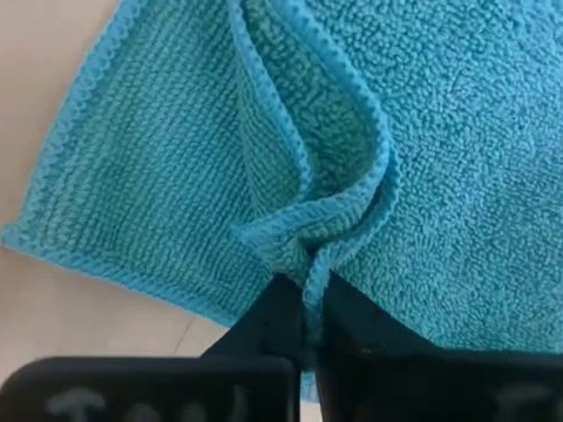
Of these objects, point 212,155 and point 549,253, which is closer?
point 212,155

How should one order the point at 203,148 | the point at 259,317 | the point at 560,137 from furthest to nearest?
1. the point at 560,137
2. the point at 203,148
3. the point at 259,317

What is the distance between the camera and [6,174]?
0.254 ft

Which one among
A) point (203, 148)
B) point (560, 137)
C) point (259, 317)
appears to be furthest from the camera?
point (560, 137)

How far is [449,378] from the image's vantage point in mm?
36

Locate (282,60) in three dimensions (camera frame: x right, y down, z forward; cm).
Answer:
(0.0, -3.7, 9.5)

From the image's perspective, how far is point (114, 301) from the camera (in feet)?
0.308

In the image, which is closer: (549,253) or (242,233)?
(242,233)

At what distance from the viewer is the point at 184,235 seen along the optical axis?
0.096m

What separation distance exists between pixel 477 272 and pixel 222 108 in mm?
98

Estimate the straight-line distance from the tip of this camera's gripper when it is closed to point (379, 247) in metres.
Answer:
0.026

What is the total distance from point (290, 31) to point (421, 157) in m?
0.052

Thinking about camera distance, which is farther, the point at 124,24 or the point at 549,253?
the point at 549,253

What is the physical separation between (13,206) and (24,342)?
34mm

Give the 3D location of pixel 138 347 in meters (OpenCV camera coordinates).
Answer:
(-0.038, 0.037, 0.100)

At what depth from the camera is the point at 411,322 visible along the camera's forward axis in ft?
0.399

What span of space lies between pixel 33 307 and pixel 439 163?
11.6cm

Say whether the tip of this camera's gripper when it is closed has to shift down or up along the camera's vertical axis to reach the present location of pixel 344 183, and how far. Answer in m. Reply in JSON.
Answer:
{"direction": "up", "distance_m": 0.027}

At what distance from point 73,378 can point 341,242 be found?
7.7cm

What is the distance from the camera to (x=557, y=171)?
5.15 inches

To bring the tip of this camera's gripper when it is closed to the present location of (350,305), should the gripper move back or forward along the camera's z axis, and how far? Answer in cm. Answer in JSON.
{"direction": "back", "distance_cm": 3.1}

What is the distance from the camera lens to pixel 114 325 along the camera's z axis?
0.095 metres

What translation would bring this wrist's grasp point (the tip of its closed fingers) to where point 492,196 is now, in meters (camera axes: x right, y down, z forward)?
(0.063, -0.024, 0.016)

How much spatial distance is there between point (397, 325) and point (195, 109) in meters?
0.065

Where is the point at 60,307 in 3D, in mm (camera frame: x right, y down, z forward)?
(-54, 24, 89)

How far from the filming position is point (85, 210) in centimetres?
8.5

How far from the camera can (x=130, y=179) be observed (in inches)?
3.50
